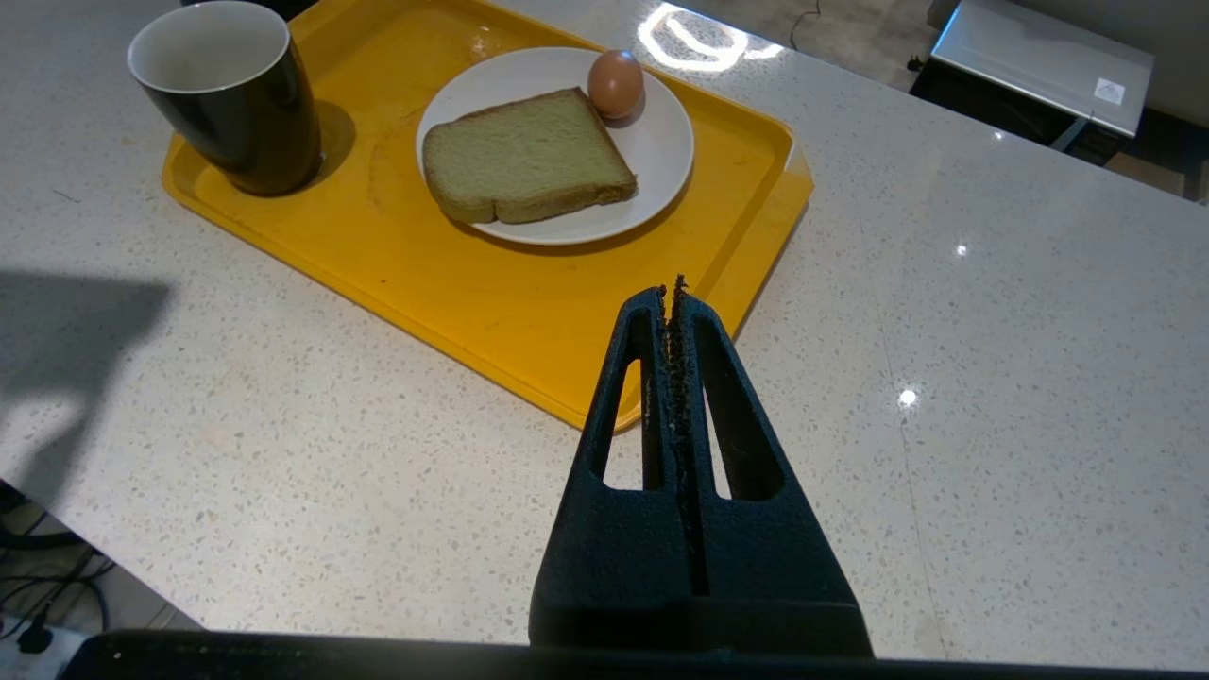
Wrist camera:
1. Edge to edge, how wide is the pale green bread at (x=525, y=156), in cm? Just the number.
13.5
2. width of the pinkish egg at (x=616, y=81), in cm? Just the number.
4.2
3. ok so the pinkish egg at (x=616, y=81) and the black mug at (x=229, y=100), which one is further away from the camera in this shot
pinkish egg
